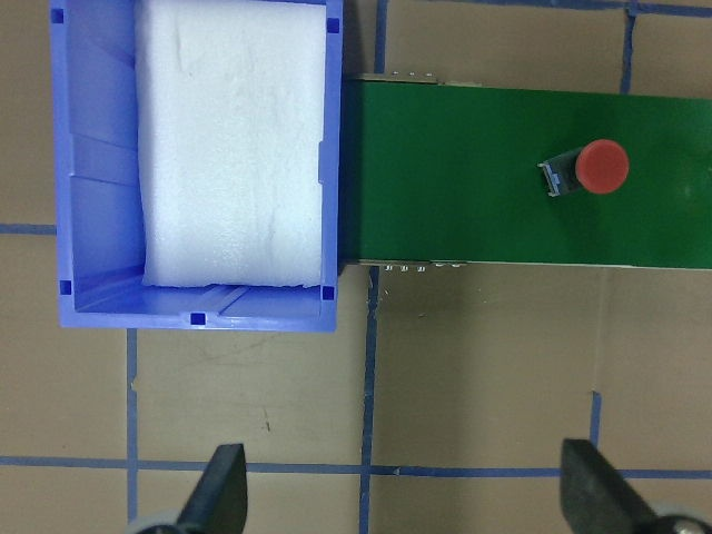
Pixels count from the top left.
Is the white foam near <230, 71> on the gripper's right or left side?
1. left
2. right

1

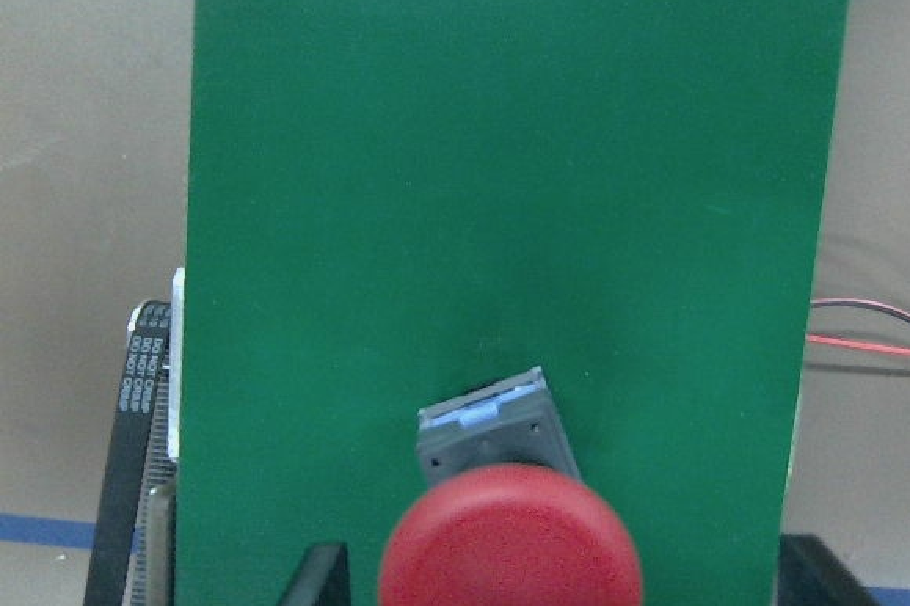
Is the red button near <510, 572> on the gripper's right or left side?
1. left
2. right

1

